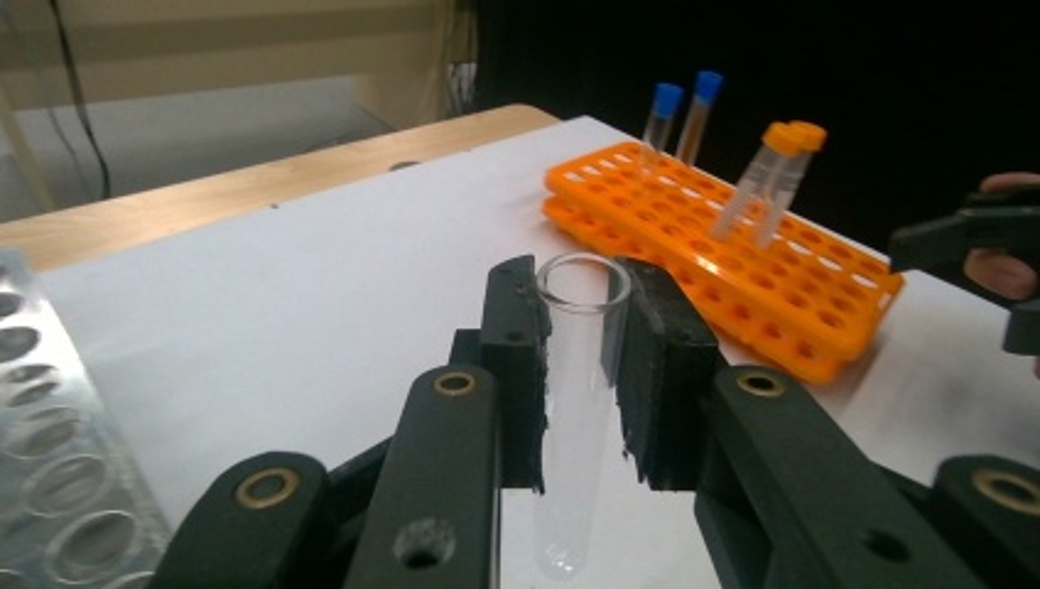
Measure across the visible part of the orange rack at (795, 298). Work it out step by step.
Real size ≈ 24.4 cm
Edges: (565, 162), (872, 337)
Size in the image = sqrt((872 - 565)^2 + (337 - 162)^2) = 353 px
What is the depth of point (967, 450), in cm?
31.6
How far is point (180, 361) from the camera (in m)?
0.278
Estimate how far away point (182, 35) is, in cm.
129.0
